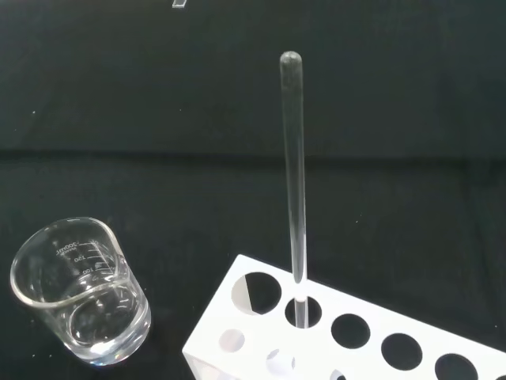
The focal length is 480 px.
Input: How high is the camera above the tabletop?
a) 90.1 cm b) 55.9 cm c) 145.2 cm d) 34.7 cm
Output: d
